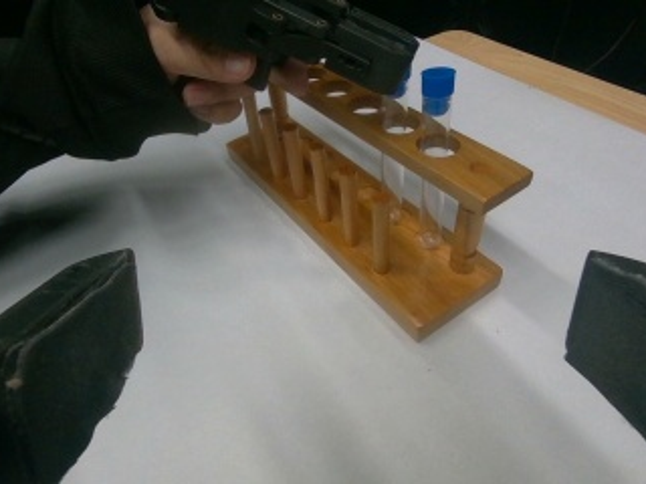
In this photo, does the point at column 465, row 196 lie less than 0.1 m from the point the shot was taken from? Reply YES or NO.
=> NO
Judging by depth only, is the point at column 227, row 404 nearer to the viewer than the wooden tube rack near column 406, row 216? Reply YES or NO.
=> YES
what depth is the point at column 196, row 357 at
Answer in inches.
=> 9.9 in
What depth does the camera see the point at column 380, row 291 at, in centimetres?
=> 25.8 cm
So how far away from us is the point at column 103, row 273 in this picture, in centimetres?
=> 7.6 cm
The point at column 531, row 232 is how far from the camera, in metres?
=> 0.301 m
